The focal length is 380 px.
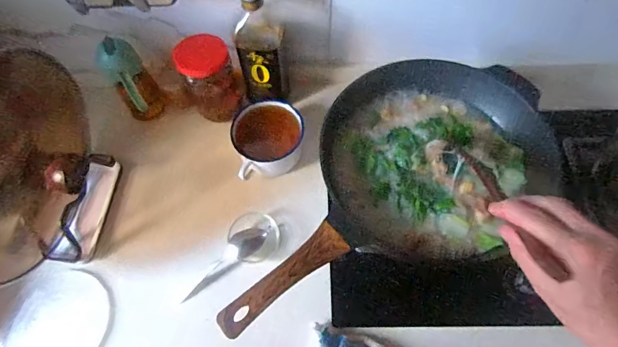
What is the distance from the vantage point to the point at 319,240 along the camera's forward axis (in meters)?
0.499

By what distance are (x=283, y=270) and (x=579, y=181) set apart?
610mm

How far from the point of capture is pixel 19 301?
2.163ft

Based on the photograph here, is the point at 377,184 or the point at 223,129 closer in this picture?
the point at 377,184

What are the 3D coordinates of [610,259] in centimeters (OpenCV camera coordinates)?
(22.3, 6.3, 28.7)

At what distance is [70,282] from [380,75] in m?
0.676

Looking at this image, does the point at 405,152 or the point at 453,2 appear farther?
the point at 453,2

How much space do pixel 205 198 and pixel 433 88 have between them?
1.567 ft

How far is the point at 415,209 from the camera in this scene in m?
0.591

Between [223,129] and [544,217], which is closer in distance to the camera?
[544,217]

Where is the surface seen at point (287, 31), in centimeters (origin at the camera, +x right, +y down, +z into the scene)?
(-4.0, -26.1, 69.3)

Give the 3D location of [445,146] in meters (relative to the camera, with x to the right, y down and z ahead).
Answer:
(0.218, -0.043, 0.610)

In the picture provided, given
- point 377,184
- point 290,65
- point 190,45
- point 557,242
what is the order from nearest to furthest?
point 557,242 < point 377,184 < point 190,45 < point 290,65

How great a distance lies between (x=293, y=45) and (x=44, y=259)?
588 mm

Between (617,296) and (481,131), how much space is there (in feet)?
1.264

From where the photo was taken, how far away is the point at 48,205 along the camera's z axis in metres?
0.650

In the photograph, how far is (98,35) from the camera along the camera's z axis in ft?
2.160

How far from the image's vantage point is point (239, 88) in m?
0.743

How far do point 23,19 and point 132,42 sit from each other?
0.547ft

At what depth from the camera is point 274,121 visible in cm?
71.1

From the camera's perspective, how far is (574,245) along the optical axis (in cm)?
29.7

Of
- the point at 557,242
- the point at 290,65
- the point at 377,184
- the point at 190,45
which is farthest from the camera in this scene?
the point at 290,65

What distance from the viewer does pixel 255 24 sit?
669 mm
